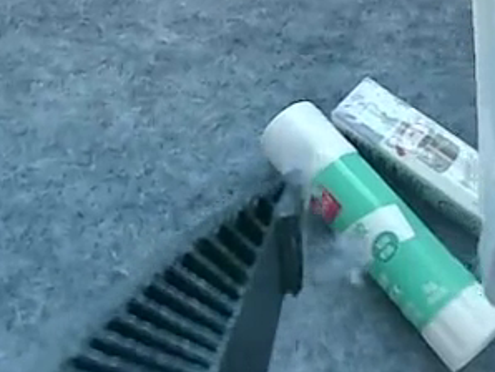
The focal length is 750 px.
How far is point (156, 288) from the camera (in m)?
0.10
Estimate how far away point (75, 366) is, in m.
0.09
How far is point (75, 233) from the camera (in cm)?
23.0
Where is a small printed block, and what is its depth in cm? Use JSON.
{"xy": [409, 150], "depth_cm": 23.0}
